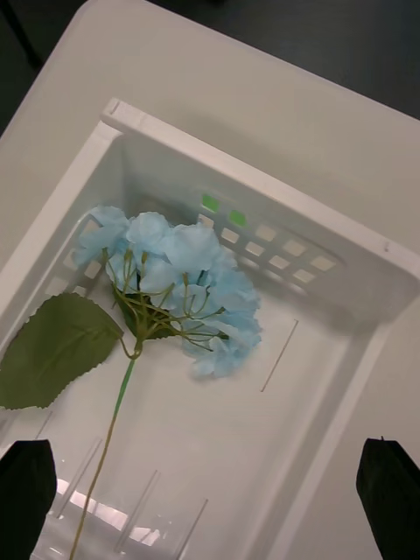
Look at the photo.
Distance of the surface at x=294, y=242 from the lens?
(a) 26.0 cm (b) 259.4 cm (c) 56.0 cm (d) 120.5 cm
(a)
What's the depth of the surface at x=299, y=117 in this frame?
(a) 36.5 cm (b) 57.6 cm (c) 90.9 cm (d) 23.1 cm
(a)
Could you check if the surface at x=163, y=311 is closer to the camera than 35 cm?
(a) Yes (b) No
(a)
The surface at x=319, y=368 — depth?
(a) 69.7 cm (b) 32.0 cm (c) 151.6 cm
(b)
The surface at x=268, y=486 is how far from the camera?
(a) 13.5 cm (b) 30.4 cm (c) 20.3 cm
(b)
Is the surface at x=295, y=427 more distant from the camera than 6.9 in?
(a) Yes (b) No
(a)
